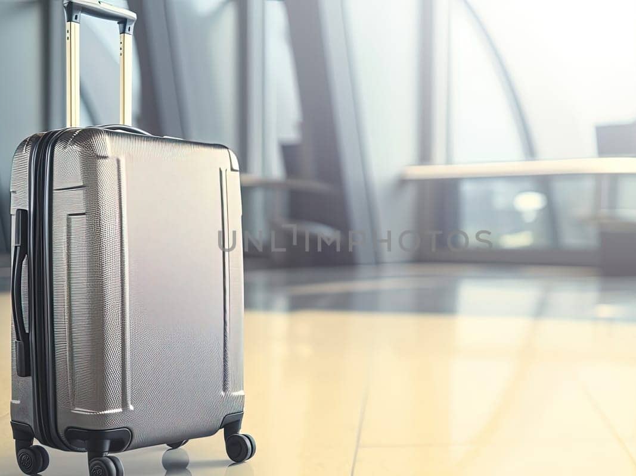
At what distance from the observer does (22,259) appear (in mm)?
1044

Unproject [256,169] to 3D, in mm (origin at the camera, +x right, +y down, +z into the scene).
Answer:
(-523, -579, 6282)

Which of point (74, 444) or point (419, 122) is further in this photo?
point (419, 122)

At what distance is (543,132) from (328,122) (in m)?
1.88

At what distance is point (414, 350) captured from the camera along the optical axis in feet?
7.10

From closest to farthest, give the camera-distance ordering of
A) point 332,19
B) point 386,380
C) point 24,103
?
point 386,380, point 332,19, point 24,103

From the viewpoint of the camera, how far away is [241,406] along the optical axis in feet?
3.85

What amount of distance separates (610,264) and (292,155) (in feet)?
8.48

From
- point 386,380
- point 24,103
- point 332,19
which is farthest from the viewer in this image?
point 24,103

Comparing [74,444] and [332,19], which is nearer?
[74,444]

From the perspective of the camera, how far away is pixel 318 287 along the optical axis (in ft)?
13.8

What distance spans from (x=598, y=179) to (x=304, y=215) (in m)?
2.24

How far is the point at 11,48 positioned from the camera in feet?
21.4

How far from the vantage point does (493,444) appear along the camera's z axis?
1233mm

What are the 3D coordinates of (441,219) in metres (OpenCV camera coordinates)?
(1.07, -0.16, 6.32)

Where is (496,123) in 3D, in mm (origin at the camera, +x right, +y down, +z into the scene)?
(1553, -997, 6340)

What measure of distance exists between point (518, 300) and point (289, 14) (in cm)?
303

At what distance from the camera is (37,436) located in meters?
1.05

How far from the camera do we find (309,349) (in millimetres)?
2174

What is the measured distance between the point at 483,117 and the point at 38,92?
3.97 m

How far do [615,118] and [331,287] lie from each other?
3.04 metres

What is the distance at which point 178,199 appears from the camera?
108 cm

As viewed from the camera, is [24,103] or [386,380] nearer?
[386,380]
